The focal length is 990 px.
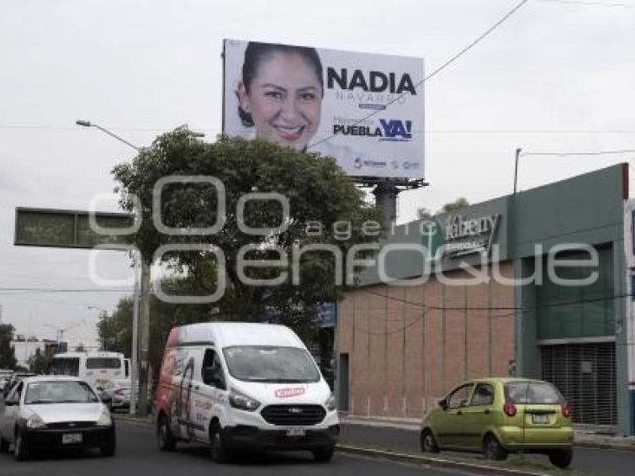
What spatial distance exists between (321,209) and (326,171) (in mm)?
982

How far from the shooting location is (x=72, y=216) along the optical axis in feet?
121

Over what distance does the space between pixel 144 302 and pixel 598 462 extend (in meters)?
20.3

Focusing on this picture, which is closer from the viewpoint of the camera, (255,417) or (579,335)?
(255,417)

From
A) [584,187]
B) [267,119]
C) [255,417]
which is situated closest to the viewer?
[255,417]

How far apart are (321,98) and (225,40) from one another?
4975 mm

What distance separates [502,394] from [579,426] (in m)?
14.5

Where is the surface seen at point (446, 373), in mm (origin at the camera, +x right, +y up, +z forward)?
(4694, -4955, 35897)

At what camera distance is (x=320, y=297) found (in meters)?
23.7

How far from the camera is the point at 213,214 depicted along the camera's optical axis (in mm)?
22710

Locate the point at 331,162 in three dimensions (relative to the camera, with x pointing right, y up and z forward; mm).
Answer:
(341, 1795, 23482)

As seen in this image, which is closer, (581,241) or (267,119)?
(581,241)

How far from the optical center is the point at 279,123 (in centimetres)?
4405

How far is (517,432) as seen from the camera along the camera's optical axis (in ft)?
53.5

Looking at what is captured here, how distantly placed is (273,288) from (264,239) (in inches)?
52.6

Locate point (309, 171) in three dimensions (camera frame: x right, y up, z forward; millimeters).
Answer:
(-177, 1543, 23018)

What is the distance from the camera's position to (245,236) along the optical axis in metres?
22.9

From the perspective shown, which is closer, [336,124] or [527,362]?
[527,362]

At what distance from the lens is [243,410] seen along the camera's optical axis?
15558 mm

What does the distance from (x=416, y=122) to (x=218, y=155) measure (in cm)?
2412

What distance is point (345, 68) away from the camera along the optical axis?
45.0m

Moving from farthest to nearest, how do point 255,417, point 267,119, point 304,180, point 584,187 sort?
point 267,119 > point 584,187 > point 304,180 > point 255,417

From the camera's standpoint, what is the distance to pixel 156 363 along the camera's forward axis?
218ft
